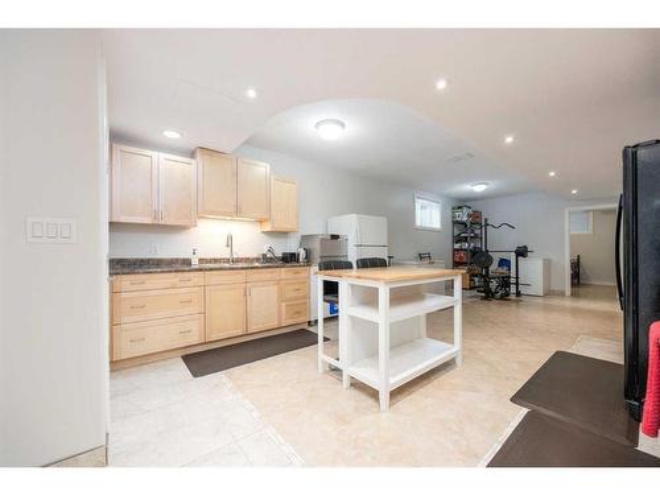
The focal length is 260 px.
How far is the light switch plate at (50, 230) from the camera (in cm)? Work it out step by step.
Edges: (26, 230), (75, 231)
Physical span ≈ 22.7 cm
Span in pixels = √((75 - 26)² + (231 - 230)²) = 49 px
Depth = focal length × physical span / span in pixels = 260 × 22.7 / 49 = 120.4 cm
